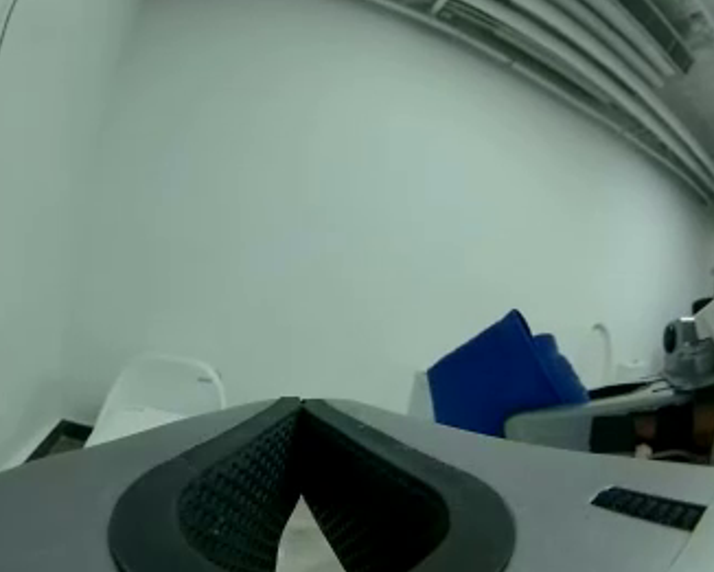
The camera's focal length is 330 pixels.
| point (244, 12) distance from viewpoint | 4.3 ft. |
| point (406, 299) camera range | 5.9 ft. |
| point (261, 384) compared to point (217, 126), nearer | Point (217, 126). |
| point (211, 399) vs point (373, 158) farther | Point (373, 158). |
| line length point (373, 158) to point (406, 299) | 2.5 ft. |
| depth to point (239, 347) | 5.0 ft. |
